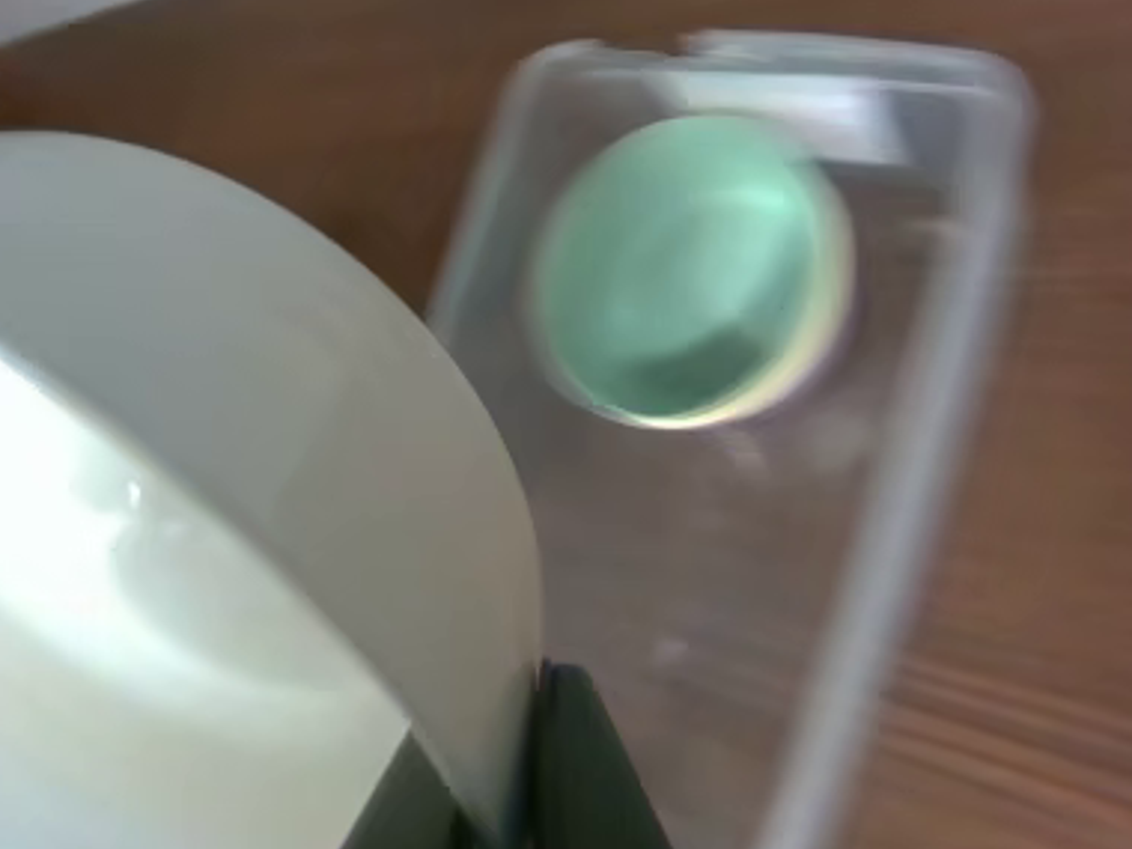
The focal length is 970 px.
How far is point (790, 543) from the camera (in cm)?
38.4
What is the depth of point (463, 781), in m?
0.070
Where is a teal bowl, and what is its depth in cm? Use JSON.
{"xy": [692, 266], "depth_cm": 37.7}
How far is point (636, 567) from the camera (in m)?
0.421
